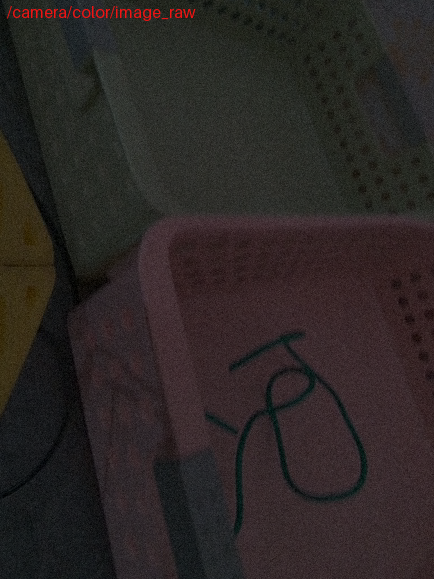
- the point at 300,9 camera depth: 35.2 centimetres
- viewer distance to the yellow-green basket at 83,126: 16.9 centimetres
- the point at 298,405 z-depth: 26.4 centimetres
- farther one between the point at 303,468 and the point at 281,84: the point at 281,84
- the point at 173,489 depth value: 11.2 centimetres
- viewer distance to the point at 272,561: 21.9 centimetres
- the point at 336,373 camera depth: 29.9 centimetres
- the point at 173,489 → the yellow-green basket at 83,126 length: 13.5 centimetres
